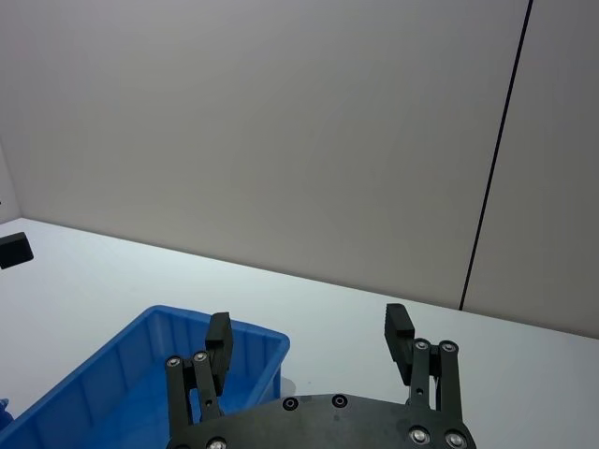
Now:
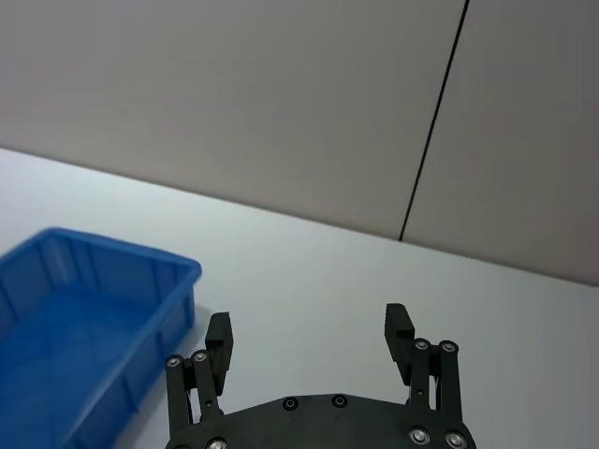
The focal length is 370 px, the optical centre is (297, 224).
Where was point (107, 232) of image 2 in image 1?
[189, 307]
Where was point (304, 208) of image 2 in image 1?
[365, 281]
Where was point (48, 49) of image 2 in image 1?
[141, 151]
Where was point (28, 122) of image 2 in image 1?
[116, 209]
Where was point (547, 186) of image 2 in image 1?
out of view
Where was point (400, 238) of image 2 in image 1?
[460, 308]
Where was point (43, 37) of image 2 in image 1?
[139, 142]
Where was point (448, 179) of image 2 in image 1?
[505, 251]
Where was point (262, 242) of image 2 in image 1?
[330, 315]
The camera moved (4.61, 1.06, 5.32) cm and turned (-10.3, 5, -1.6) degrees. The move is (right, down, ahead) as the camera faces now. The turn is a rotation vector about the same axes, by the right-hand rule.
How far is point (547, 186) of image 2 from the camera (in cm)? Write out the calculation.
In image 1: out of view, so can't triangulate
Depth by eye ≈ 44.9 cm
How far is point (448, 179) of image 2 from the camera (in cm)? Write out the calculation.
In image 1: (505, 251)
Lens distortion: small
Without the rotation = (505, 251) rotated by (10.3, -5, 1.6) degrees = (465, 190)
Parallax in x = 465 − 448 = 17 px
Pixels from centre = 465 − 297 = 168 px
Depth = (focal length × move right − pixels from centre × move ahead) ÷ parallax = (370 × 4.61 − 168 × 5.32) ÷ 17 = (1705.7 − 893.76) ÷ 17 = 811.94 ÷ 17 = 47.8 cm
